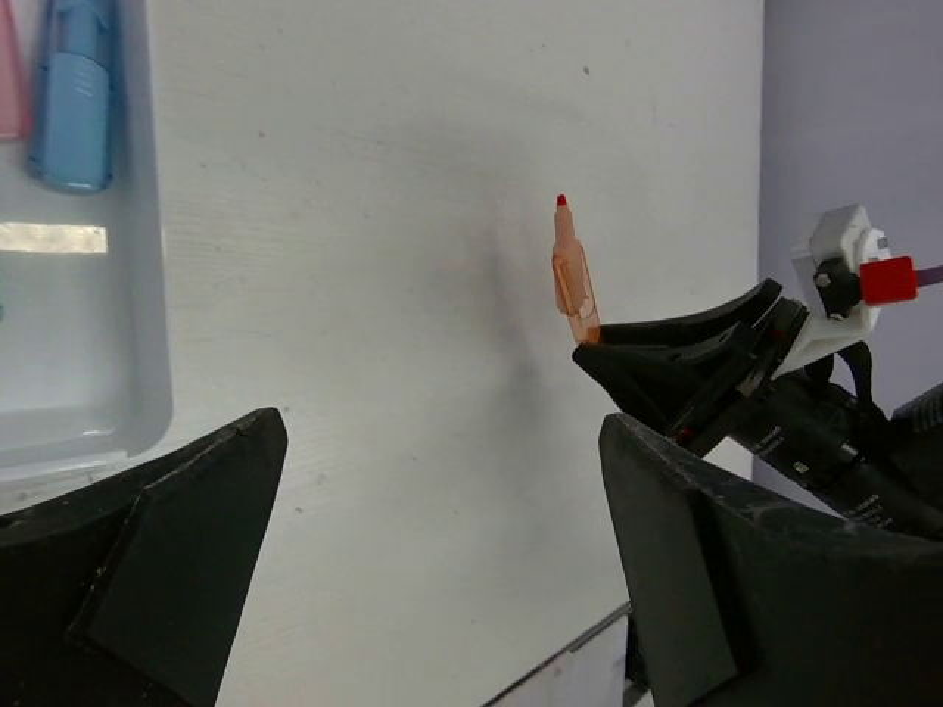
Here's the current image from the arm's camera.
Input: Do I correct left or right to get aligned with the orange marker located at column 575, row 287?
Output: right
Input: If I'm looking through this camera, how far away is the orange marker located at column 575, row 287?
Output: about 36.4 centimetres
